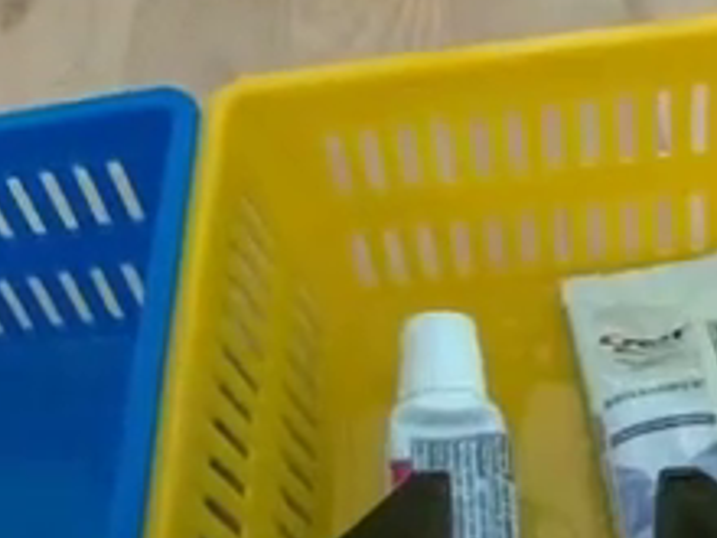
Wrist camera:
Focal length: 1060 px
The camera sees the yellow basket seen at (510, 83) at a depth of 193 mm.
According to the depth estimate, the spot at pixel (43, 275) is 233 mm from the camera.
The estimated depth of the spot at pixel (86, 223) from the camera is 223 mm.
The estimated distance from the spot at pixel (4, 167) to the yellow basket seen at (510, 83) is 100 mm.
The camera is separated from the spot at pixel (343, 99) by 197 mm.
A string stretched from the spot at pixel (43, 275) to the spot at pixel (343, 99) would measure 81 mm.
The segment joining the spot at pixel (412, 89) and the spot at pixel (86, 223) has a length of 75 mm.
